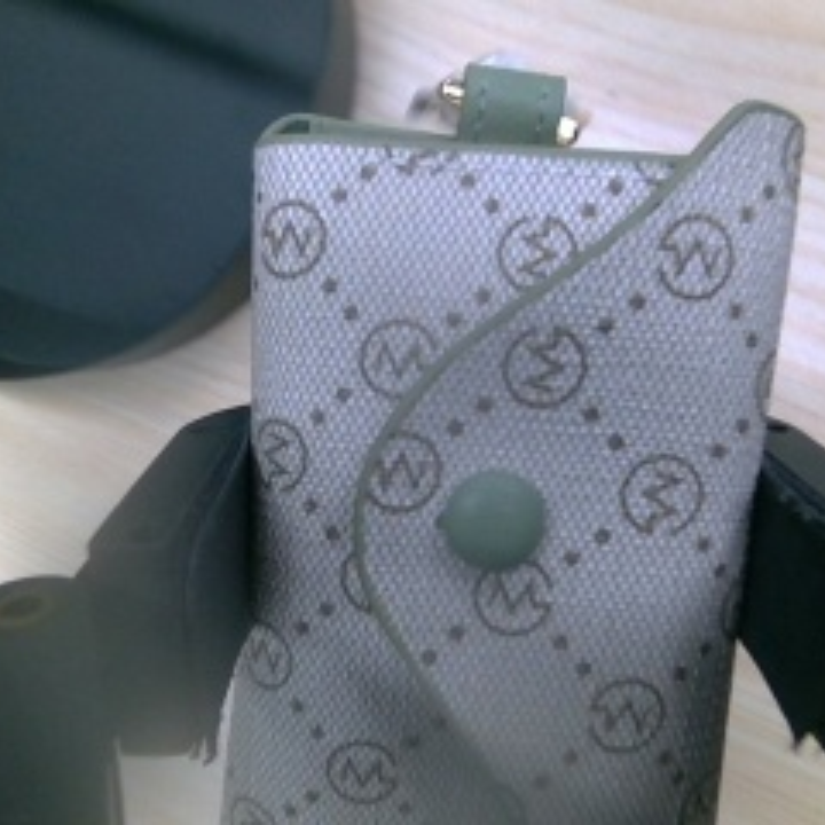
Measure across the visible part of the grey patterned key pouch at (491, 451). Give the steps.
Real size ≈ 5.5 cm
Opposite edges: (252, 440), (757, 464)
Apparent size = √((757 − 252)² + (464 − 440)²) = 506 px
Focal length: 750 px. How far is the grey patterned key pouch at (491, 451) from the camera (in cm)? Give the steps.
Distance from the camera = focal length × real size / apparent size = 750 × 5.5 / 506 = 8.2 cm
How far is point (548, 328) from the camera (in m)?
0.07
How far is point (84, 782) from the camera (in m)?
0.05
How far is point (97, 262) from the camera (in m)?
0.18
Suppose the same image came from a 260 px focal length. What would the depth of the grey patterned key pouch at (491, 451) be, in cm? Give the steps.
Distance from the camera = focal length × real size / apparent size = 260 × 5.5 / 506 = 2.8 cm
